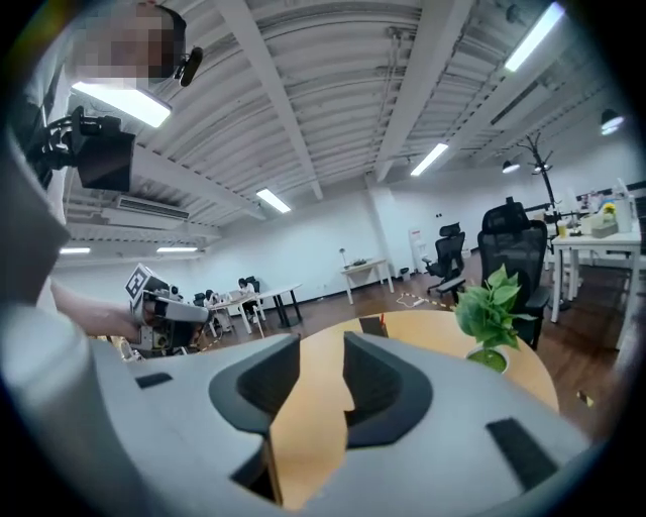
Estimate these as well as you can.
Could you estimate how far pixel (248, 129) is from the camera? roughly 1.54 m
Could you estimate how far pixel (234, 252) is from the camera? roughly 4.43 m
Could you estimate how far pixel (379, 231) is from the camera? roughly 3.96 m
Could you estimate how far pixel (220, 205) is from the camera? roughly 3.15 m
Could you estimate how far pixel (436, 237) is from the camera? roughly 3.77 m
